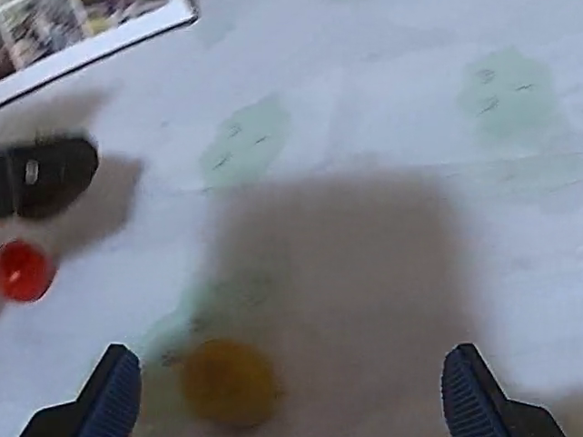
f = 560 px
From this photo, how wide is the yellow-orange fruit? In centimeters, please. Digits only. 3.3
